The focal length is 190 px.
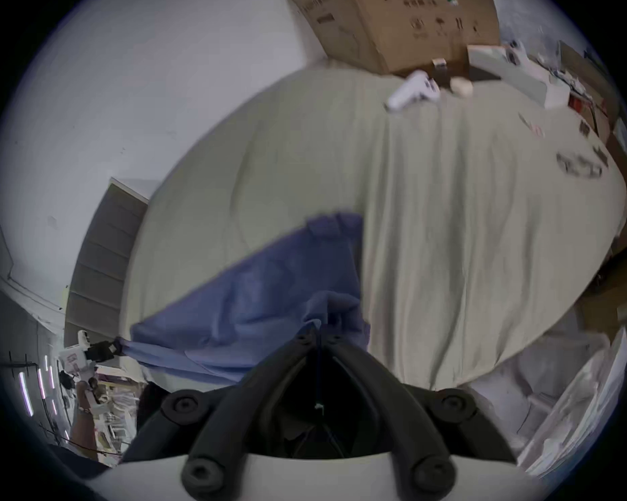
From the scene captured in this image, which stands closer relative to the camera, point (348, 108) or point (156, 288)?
point (348, 108)

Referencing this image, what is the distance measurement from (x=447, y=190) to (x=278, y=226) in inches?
8.08

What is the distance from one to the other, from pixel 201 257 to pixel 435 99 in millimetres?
502

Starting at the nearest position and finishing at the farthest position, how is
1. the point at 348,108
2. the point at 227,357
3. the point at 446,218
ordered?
1. the point at 446,218
2. the point at 227,357
3. the point at 348,108

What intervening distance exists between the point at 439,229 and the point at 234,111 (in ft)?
3.065

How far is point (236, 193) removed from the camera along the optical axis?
0.331 meters

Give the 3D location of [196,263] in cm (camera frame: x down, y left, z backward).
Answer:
(2.4, 21.4, -31.0)

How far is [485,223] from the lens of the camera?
13.5cm

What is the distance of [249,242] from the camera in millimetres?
261

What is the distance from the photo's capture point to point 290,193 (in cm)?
26.1

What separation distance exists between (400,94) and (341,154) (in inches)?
7.32

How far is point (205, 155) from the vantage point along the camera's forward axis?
1.823ft

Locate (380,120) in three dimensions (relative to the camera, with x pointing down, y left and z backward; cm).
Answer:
(-20.4, -10.5, -24.3)

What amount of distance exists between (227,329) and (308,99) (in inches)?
20.37

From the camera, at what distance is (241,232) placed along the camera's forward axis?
0.911 feet

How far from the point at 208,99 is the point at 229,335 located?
108.1 centimetres

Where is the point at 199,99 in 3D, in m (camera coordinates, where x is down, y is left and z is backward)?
(-0.768, 0.586, -0.653)

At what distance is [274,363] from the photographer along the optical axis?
0.070 meters

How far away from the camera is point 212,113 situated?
749 mm

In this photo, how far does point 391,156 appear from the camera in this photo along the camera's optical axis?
0.685ft

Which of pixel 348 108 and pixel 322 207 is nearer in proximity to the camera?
pixel 322 207

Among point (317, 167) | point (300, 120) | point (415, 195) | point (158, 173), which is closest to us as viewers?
point (415, 195)

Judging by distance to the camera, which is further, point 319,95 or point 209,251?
point 319,95
